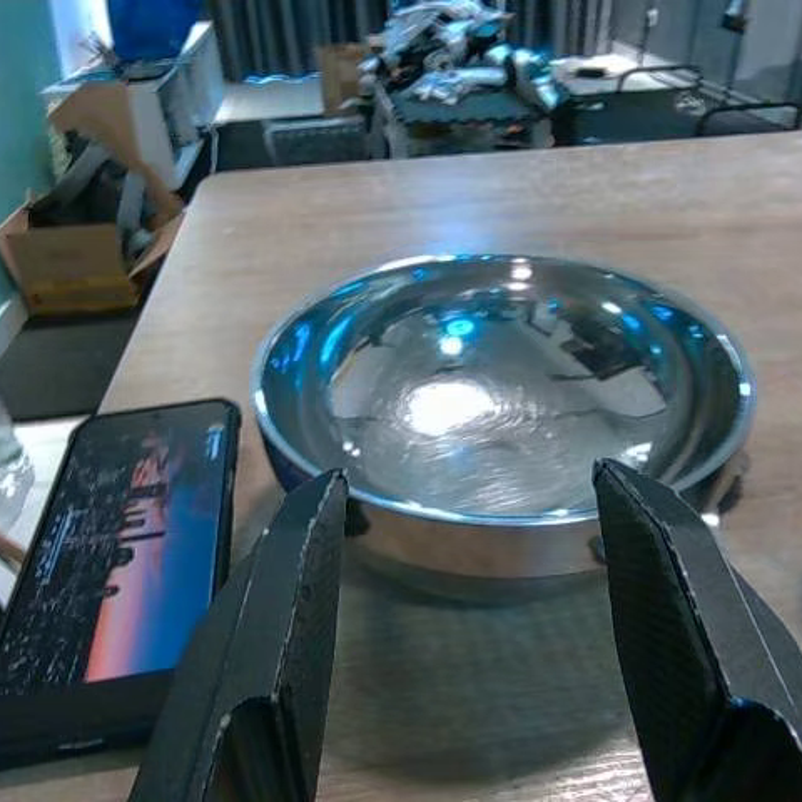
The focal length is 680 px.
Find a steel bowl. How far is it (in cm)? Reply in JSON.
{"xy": [502, 391], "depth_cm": 29.7}
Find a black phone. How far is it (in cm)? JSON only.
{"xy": [107, 562], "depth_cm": 25.6}
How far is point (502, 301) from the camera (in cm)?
31.6
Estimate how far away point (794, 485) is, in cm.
28.6
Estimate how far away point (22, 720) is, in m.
0.207
